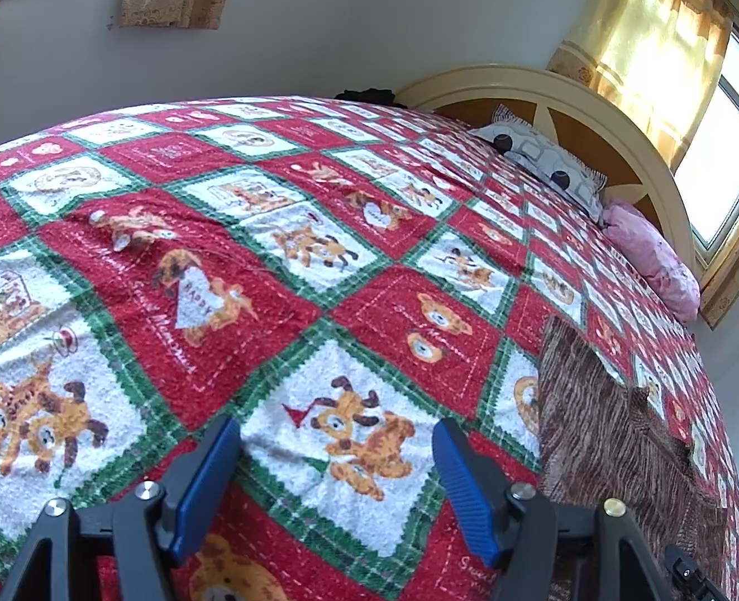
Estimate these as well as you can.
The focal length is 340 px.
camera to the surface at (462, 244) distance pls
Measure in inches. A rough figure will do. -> 12in.
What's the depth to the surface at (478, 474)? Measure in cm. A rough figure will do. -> 9cm.
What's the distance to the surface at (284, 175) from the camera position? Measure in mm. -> 274mm.
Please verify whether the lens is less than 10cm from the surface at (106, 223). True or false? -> False.
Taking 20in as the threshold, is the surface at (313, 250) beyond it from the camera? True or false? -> False.
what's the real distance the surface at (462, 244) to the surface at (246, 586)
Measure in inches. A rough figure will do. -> 12in.
